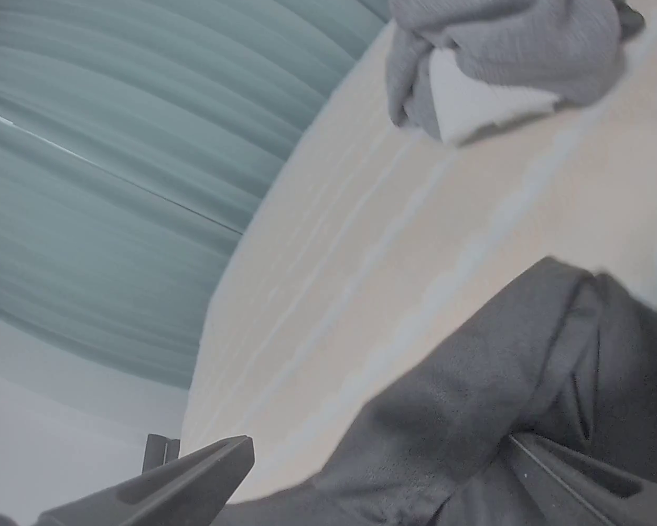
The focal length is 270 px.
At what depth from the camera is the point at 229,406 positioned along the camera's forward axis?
384 millimetres

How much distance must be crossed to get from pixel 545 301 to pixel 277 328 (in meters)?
0.294

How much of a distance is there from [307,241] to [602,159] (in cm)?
32.3

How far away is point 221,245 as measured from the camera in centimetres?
148.0

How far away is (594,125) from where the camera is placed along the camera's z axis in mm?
92

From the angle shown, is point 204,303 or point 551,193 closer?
point 551,193

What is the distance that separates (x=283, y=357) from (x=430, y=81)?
28.5cm

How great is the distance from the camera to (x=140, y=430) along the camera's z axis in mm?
1697

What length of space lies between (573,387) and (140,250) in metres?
1.775

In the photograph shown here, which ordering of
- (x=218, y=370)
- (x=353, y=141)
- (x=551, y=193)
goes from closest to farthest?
(x=551, y=193) < (x=353, y=141) < (x=218, y=370)

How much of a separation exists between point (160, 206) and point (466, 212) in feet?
4.997

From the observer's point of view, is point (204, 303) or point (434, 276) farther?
point (204, 303)

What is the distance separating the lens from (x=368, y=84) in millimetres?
508

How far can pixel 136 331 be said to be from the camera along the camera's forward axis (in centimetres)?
172.3

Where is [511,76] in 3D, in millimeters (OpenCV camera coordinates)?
(92, -105, 112)

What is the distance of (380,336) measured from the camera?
0.164 metres

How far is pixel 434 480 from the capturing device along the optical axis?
79 millimetres

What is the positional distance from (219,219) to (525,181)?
57.39 inches

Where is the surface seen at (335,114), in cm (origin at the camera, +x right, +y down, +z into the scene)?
(1.0, -36.6, 63.9)

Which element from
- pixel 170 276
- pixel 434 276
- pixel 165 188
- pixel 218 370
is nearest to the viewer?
pixel 434 276

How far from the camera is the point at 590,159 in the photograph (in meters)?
0.090

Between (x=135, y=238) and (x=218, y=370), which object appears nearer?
(x=218, y=370)

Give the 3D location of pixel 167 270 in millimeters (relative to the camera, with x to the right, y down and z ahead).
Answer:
(-947, 21, 1505)
